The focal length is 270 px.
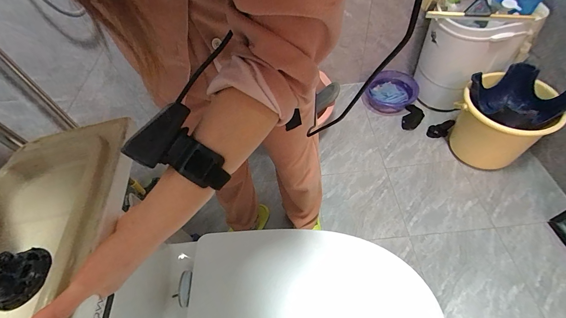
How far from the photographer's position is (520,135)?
1.092 m

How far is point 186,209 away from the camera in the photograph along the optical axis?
268mm

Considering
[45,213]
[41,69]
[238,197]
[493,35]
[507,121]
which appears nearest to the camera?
[45,213]

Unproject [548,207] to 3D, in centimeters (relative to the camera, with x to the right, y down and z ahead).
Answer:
(105.6, 19.4, 108.9)

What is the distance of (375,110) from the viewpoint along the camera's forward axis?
4.597 feet

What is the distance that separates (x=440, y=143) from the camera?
1262 mm

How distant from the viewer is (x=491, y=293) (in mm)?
899

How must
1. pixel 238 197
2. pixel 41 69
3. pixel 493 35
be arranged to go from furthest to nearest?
pixel 493 35 > pixel 238 197 > pixel 41 69

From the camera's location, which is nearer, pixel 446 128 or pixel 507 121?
pixel 507 121

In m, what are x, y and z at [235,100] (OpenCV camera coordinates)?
(-0.047, -0.057, 0.269)

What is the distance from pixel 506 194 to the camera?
3.695ft

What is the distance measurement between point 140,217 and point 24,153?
26.0 centimetres

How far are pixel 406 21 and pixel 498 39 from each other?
35.9 cm

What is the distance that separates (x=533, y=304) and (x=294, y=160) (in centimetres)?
93.4

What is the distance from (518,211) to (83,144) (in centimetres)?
139.2

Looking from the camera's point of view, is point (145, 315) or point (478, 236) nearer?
point (145, 315)

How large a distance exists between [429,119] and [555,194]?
0.554 m

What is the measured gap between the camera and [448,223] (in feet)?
3.483

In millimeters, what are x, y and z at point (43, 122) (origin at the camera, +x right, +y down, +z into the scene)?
(-549, -84, 627)

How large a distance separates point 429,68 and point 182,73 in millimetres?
1276

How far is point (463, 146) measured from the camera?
130.4 centimetres

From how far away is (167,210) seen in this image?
26.3 centimetres
